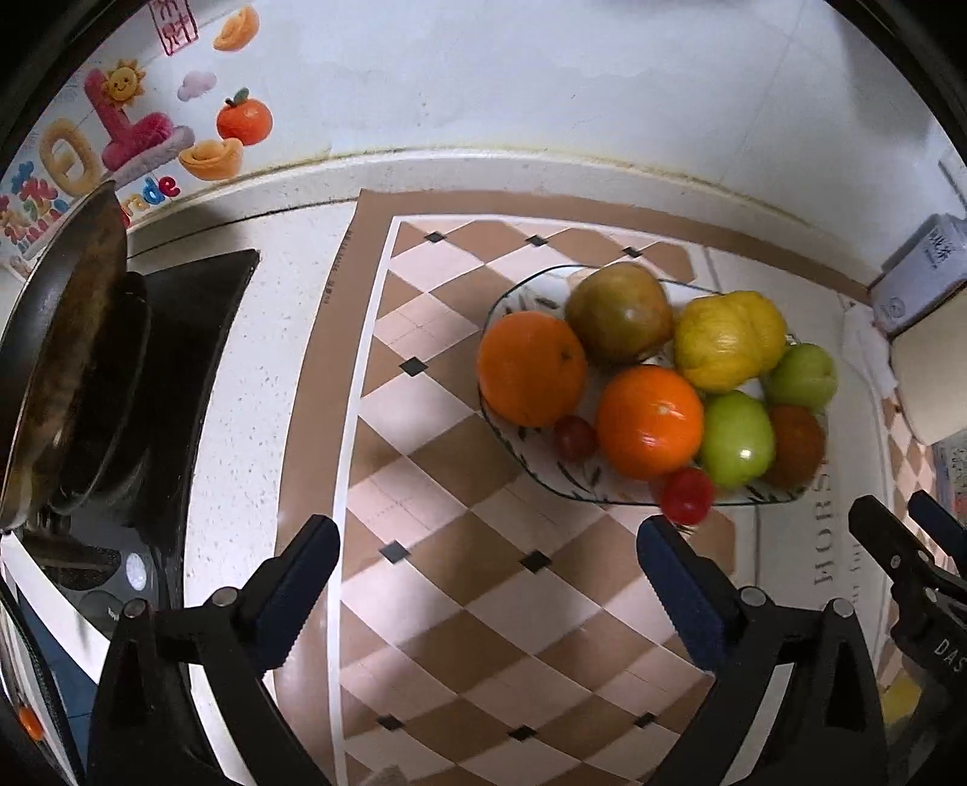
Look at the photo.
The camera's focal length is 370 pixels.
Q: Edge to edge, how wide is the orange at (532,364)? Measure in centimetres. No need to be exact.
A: 6 centimetres
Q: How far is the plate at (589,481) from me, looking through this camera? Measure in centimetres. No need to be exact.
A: 20 centimetres
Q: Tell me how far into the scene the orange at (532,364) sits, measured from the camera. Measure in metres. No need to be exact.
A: 0.18 metres
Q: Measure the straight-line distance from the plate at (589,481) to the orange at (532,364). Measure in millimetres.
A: 76 millimetres
